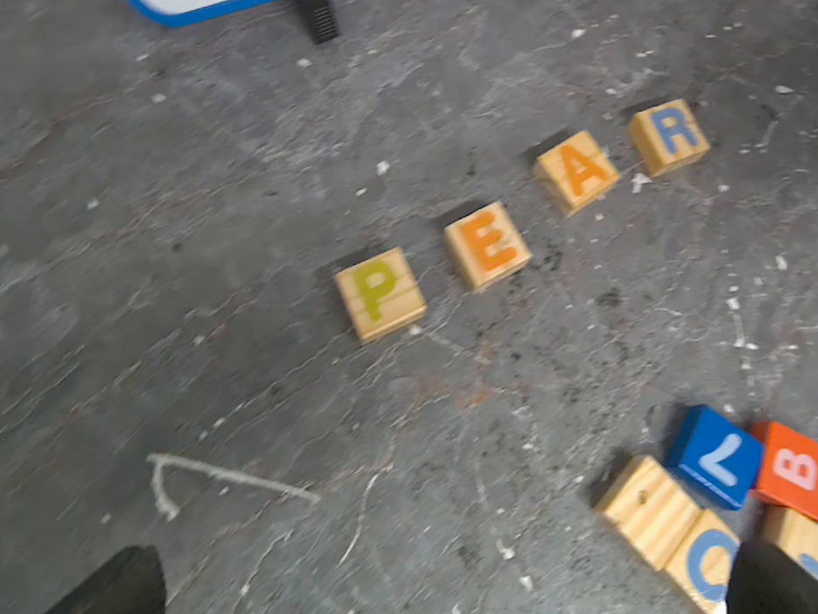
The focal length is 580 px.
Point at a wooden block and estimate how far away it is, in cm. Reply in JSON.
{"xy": [379, 287], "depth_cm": 25.3}
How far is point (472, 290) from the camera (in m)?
0.272
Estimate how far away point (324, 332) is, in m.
0.259
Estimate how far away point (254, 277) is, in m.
0.263
